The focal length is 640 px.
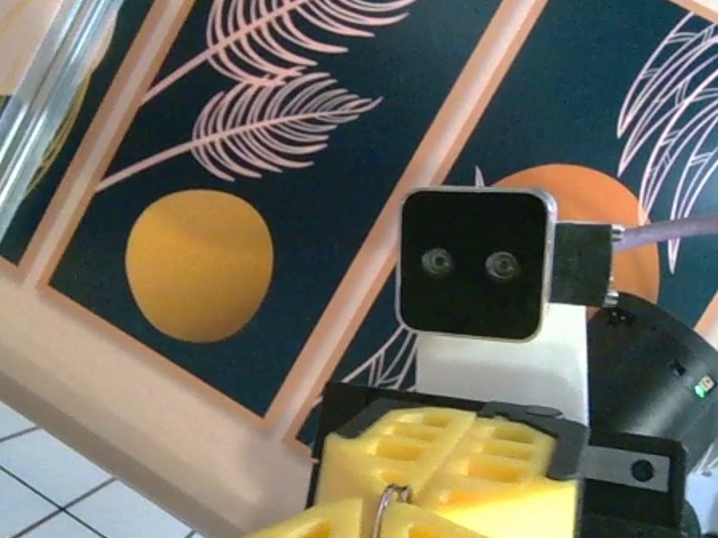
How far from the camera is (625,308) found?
0.803 ft

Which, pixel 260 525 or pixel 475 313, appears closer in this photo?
pixel 475 313

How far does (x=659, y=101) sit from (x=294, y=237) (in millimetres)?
416

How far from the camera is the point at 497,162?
692 mm

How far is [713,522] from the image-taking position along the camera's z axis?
28.2 cm

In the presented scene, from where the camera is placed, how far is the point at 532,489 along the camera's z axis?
108 millimetres

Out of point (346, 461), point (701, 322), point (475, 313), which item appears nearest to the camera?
point (346, 461)

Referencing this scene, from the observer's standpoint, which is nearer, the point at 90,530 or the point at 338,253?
the point at 90,530

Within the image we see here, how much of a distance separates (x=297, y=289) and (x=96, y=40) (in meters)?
0.373

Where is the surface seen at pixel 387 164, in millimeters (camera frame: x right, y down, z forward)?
(31, -115, 708)

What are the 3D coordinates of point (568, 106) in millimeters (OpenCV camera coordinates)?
(223, -173, 683)

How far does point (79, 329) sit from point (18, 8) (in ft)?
1.158

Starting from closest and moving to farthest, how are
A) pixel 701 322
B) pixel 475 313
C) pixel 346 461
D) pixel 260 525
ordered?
pixel 346 461
pixel 475 313
pixel 701 322
pixel 260 525

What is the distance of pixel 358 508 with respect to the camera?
85 mm

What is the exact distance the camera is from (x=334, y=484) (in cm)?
12.0

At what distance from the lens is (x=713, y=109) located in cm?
66.4

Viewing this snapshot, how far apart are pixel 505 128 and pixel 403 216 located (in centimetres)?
54.9

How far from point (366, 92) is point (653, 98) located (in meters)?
0.304

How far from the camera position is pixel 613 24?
678 mm

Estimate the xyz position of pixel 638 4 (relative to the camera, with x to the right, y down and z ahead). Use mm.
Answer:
(293, -277, 675)

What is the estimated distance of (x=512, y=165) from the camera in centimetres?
69.0

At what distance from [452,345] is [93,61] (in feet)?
2.325
